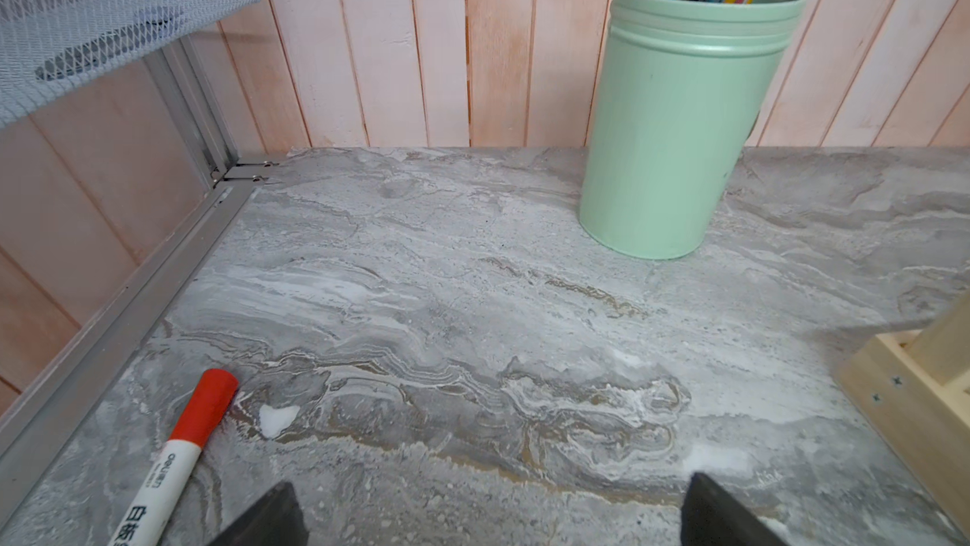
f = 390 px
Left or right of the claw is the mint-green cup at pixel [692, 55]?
right
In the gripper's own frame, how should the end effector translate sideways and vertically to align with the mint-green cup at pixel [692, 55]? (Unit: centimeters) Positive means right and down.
(10.6, -9.1)
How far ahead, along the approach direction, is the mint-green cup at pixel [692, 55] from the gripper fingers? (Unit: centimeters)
16.8
